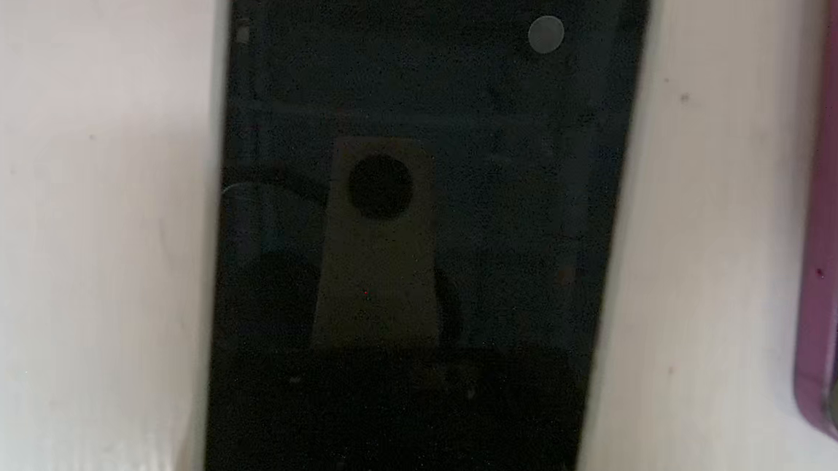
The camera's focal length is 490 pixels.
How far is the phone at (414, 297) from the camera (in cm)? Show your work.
True size ≈ 7.1 cm
Edge pixels: (214, 283), (601, 311)
Apparent size = sqrt((601 - 214)^2 + (311 - 283)^2) = 388 px
Distance = focal length * true size / apparent size = 490 * 7.1 / 388 = 9.0 cm
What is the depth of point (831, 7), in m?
0.095
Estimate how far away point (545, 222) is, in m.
0.089
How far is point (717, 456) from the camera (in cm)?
10.7
